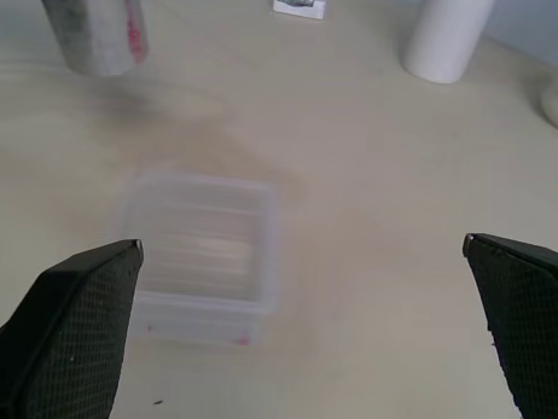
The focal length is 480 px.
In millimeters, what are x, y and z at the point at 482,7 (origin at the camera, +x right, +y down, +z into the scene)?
(222, -220, 520)

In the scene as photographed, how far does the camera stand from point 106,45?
0.311 meters

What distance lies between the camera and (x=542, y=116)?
0.542 meters

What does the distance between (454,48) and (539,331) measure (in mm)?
537

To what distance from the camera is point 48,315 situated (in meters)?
0.065

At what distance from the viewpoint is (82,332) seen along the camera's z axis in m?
0.070

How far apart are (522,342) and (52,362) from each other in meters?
0.074

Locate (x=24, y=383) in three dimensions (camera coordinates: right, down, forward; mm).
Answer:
(-30, 21, 56)

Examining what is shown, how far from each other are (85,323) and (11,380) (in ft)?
0.053

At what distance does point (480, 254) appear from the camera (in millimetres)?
99

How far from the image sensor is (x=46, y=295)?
0.226 feet

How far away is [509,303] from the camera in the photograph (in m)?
0.087

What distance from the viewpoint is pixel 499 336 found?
9.1cm

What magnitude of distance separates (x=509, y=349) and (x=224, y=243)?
254mm

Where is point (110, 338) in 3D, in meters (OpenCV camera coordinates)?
(-0.029, 0.022, 0.082)

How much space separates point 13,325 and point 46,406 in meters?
0.012

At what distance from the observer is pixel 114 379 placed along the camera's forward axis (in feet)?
0.271
